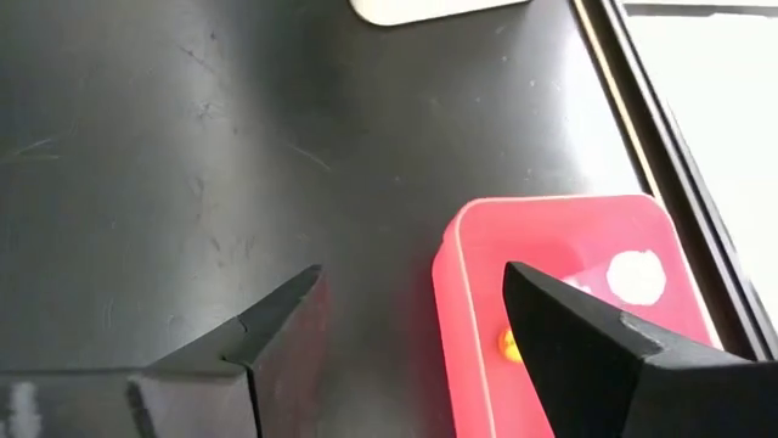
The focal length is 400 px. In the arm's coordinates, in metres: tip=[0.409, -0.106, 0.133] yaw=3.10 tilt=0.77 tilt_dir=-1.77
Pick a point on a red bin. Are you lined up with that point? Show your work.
Red bin: at (535, 236)
Spot straight below the gripper: (371, 334)
Error right in the image ≈ 0.102 m
Error up in the image ≈ 0.059 m
Image right, in the arm's axes = (cos(yaw), sin(yaw)) = (cos(3.10), sin(3.10)) = (-0.999, 0.042)
Image up, in the arm's axes = (-sin(yaw), cos(yaw)) = (-0.042, -0.999)
Move = error right * image right + error up * image up = 0.102 * (-0.999, 0.042) + 0.059 * (-0.042, -0.999) = (-0.104, -0.055) m
Target = tip + move = (0.409, -0.106) + (-0.104, -0.055) = (0.305, -0.161) m
Length of the move = sqrt((-0.104)^2 + (-0.055)^2) = 0.118 m
Lined up (within 0.02 m)? 0.118 >= 0.02, so no
